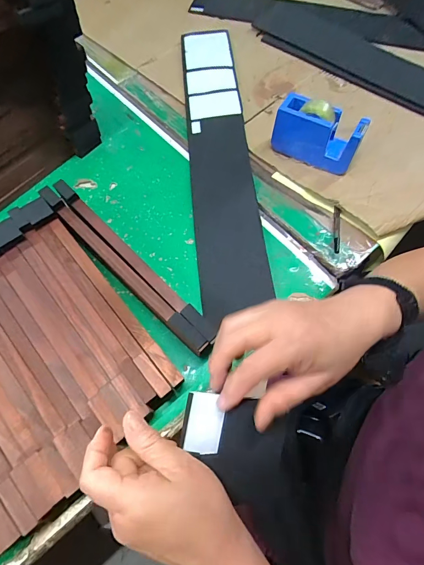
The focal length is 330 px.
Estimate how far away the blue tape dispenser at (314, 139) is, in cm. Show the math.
Edge pixels: (274, 120), (357, 149)
Real size ~ 13.5 cm
Apparent size = sqrt((357 - 274)**2 + (149 - 120)**2) = 88 px
Depth = focal length * real size / apparent size = 330 * 13.5 / 88 = 50.6 cm
